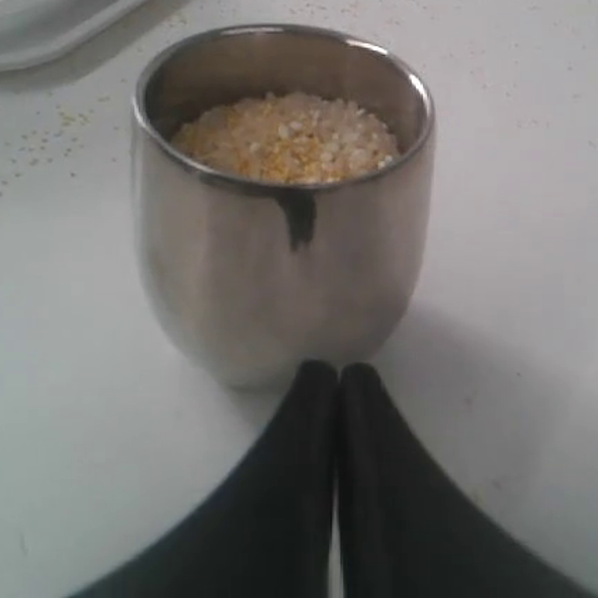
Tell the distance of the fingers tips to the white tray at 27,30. ~10.7 inches
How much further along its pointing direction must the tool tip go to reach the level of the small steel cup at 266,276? ~1.2 inches
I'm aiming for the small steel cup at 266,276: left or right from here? left
